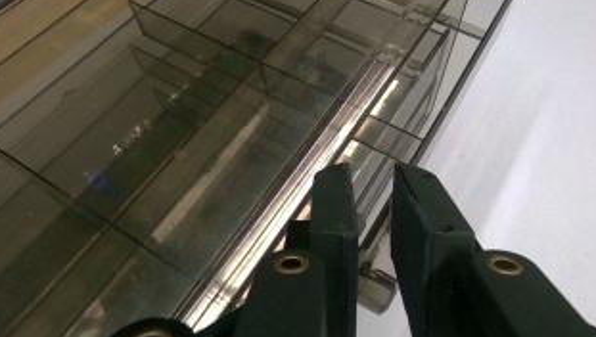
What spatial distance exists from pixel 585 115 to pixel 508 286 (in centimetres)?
23.1

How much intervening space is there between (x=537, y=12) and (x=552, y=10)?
1.2 centimetres

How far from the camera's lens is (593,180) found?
216 mm

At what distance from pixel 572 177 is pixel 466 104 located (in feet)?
0.236

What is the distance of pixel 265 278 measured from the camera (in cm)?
6.7

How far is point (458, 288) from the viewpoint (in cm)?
7.0

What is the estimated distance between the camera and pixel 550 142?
0.229m

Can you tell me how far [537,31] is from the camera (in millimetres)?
270

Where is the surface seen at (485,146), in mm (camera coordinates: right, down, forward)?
(108, -13, 231)

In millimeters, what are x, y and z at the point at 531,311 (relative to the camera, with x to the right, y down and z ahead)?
(33, 20, 56)

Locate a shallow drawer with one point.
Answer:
(428, 110)

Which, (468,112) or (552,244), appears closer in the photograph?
(552,244)

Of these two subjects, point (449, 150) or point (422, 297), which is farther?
point (449, 150)

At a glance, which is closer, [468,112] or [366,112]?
[366,112]

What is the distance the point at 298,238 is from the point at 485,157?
179 mm

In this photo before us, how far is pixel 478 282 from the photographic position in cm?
6.4

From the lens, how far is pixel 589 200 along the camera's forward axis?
0.211 meters

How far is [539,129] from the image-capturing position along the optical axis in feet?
0.767
